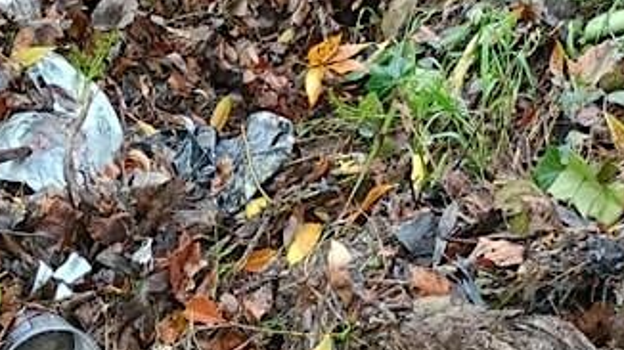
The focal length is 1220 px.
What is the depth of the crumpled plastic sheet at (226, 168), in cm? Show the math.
Edges: (271, 112), (198, 194)
Actual size ≈ 24.6 cm
Size in the image = √((271 - 198)² + (194 - 112)²) = 110 px
Distance from the camera = focal length × actual size / size in the image = 1220 × 24.6 / 110 = 272.8 cm
